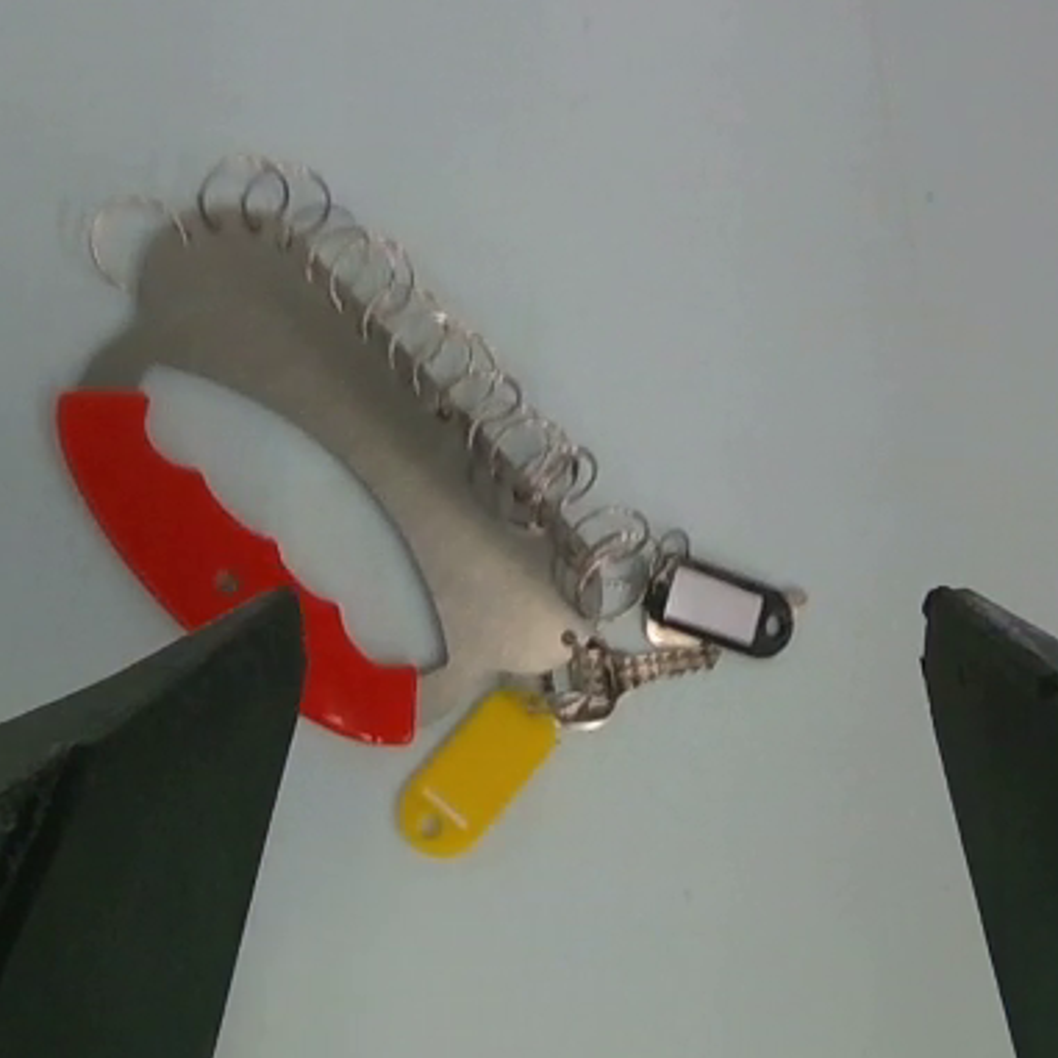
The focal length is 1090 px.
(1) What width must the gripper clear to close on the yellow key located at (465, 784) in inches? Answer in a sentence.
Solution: The real width of the yellow key located at (465, 784) is roughly 0.9 in.
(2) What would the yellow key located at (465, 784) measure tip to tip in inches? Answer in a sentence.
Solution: In real life, the yellow key located at (465, 784) is about 1.8 in long.
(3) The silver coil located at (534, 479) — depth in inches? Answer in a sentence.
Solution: In camera coordinates, the silver coil located at (534, 479) has a depth of 11.5 in.
